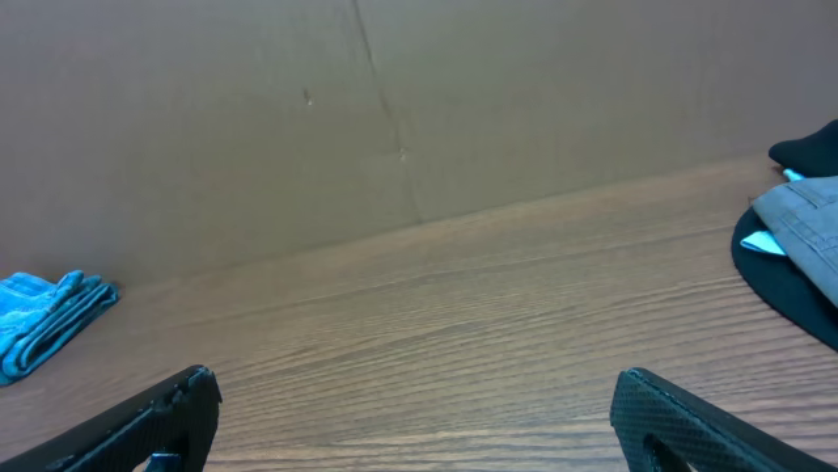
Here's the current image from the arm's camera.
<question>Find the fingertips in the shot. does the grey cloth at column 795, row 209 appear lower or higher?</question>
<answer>The grey cloth at column 795, row 209 is higher in the shot.</answer>
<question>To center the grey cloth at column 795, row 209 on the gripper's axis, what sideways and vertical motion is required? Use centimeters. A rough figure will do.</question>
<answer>The in-plane displacement from the gripper axis to the grey cloth at column 795, row 209 amounts to 32 cm to the right and 6 cm down.</answer>
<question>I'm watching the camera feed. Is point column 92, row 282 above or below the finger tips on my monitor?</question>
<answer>In the picture, point column 92, row 282 is above the finger tips.</answer>
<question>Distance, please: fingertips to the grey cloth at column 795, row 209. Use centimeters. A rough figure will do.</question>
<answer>From the fingertips, the distance to the grey cloth comes to 42 cm.</answer>
